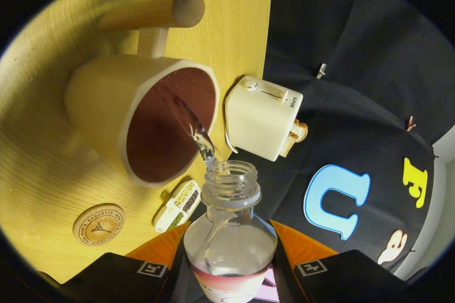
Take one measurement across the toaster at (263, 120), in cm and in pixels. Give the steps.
Actual span: about 15.8 cm
Edges: (224, 107), (291, 130)
Span in pixels = sqrt((291 - 224)^2 + (130 - 107)^2) = 71 px
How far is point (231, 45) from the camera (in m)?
0.303
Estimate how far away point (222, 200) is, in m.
0.092
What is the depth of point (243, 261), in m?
0.084
